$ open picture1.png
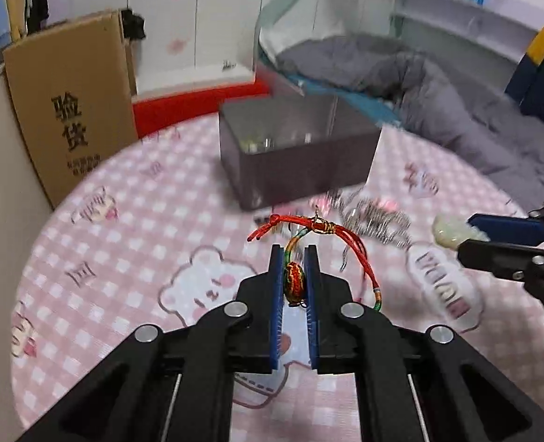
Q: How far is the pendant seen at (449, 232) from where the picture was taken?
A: 149 millimetres
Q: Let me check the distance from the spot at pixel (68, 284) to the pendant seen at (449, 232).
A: 281 millimetres
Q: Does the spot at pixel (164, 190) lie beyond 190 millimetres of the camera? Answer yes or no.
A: yes
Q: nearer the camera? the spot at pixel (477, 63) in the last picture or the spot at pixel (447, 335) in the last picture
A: the spot at pixel (447, 335) in the last picture
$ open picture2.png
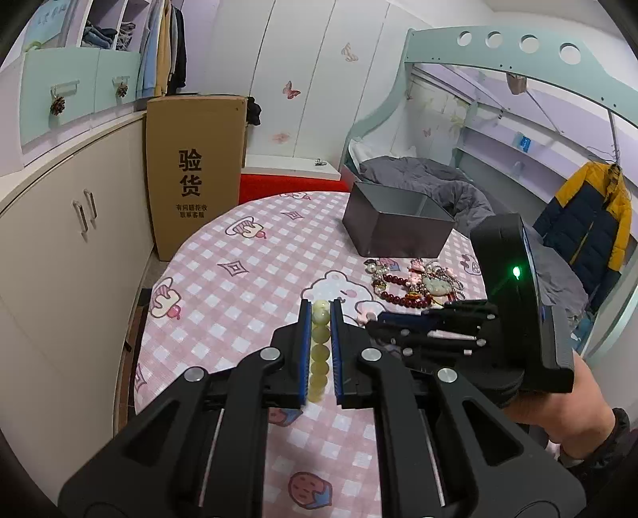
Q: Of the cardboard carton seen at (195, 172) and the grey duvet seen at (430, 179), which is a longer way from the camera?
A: the grey duvet
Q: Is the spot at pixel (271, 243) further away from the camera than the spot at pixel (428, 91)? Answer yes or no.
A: no
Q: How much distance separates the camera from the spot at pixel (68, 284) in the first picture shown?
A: 193 millimetres
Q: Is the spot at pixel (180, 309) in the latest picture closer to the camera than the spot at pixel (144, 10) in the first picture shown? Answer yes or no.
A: yes
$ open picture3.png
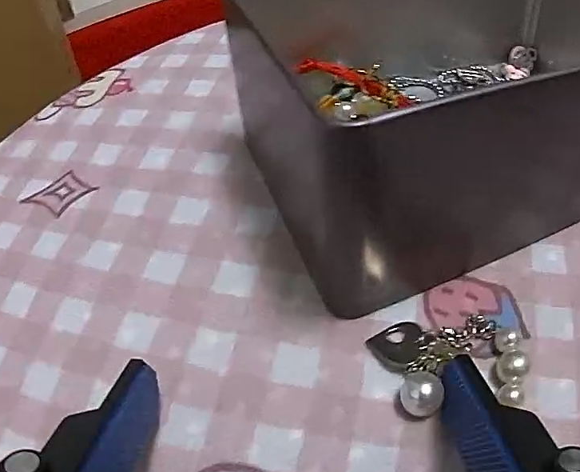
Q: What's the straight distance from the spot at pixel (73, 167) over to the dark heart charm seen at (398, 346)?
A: 146 millimetres
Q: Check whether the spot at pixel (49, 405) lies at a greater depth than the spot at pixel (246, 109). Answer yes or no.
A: no
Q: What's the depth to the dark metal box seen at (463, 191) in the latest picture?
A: 111 millimetres
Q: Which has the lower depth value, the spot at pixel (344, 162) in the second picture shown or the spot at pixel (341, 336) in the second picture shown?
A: the spot at pixel (341, 336) in the second picture shown
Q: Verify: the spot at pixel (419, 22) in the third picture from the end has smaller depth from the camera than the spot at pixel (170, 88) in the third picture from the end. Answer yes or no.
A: no
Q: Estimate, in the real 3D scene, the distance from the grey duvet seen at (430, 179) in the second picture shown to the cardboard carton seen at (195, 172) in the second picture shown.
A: 1327 millimetres
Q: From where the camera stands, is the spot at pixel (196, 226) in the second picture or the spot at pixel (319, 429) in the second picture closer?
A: the spot at pixel (319, 429) in the second picture
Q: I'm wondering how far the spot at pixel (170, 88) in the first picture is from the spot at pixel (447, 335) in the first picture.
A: 1477 millimetres
